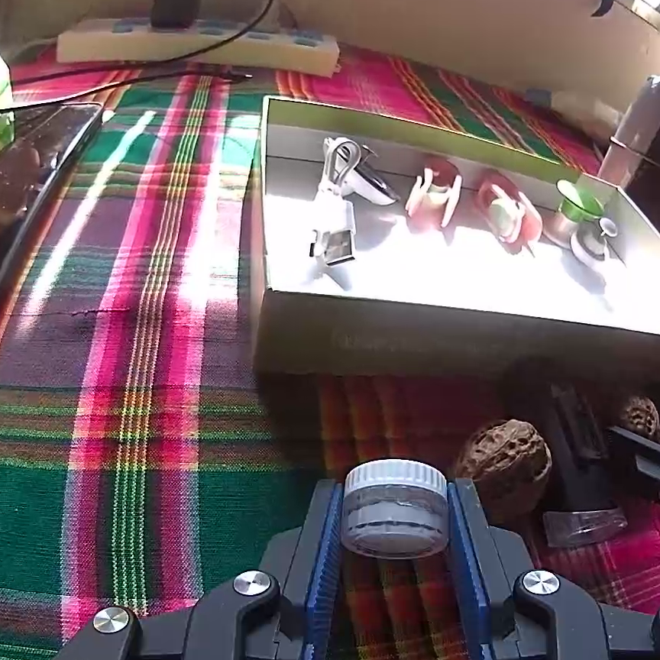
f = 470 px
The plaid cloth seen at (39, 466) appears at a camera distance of 104 millimetres.
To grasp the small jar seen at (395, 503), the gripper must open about 26 millimetres.
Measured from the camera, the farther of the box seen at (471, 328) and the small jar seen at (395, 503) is the box.
